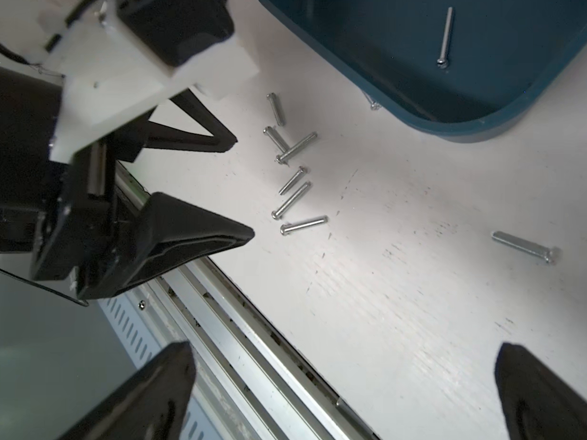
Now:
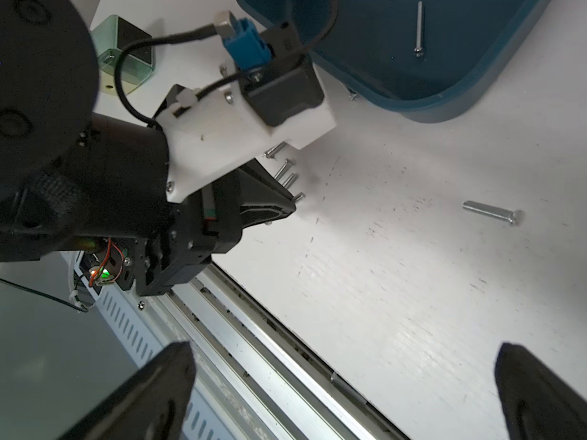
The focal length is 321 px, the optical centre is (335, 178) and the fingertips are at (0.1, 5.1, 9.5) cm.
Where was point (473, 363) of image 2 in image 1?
[494, 409]
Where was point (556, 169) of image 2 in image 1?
out of view
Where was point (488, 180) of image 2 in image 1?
[522, 212]
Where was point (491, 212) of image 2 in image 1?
[524, 247]
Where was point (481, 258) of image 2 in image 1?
[509, 295]
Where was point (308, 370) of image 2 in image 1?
[312, 392]
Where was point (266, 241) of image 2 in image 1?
[275, 252]
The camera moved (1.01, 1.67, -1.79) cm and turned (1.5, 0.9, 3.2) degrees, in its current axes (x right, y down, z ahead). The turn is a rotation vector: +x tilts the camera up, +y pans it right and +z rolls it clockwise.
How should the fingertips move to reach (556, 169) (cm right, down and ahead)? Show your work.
In image 1: out of view, so can't triangulate
Depth by eye: about 20.4 cm
Right of the camera = (x - centre x) * depth / focal length = (556 - 335) * 20.4 / 321 = 14.0 cm
Down from the camera = (y - centre y) * depth / focal length = (169 - 178) * 20.4 / 321 = -0.6 cm
From the fingertips = (right, down, depth) - fingertips = (14.0, -0.6, 20.4) - (0.1, 5.1, 9.5) = (13.9, -5.7, 10.9) cm
Would closing now pinch that exact spot? no
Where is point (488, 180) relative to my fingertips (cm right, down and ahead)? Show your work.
In image 1: (522, 212)
Lens distortion: small
With the camera's turn undone = (522, 212) rotated by (-1.5, -0.9, -3.2) degrees = (518, 210)
Disparity in x = 518 - 488 = 30 px
Pixels from centre = 518 - 335 = 183 px
Depth = (focal length * move right - pixels from centre * move ahead) / disparity = (321 * 1.01 - 183 * (-1.79)) / 30 = (324.21 - (-327.57)) / 30 = 651.78 / 30 = 21.7 cm
Right of the camera = (x - centre x) * depth / focal length = (488 - 335) * 21.7 / 321 = 10.3 cm
Down from the camera = (y - centre y) * depth / focal length = (180 - 178) * 21.7 / 321 = 0.1 cm
From the fingertips = (right, down, depth) - fingertips = (10.3, 0.1, 21.7) - (0.1, 5.1, 9.5) = (10.2, -5.0, 12.2) cm
Would closing now pinch that exact spot? no
